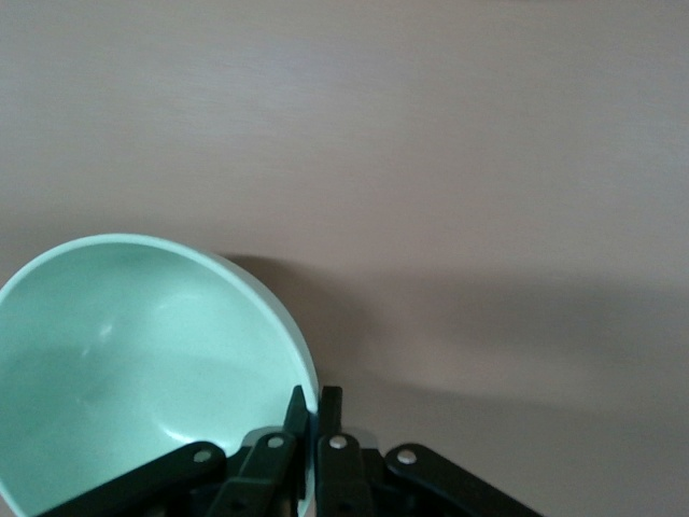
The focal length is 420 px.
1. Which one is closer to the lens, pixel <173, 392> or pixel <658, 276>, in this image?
pixel <658, 276>
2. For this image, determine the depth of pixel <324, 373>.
about 197 millimetres
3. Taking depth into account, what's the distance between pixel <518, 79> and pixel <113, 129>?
about 180 millimetres
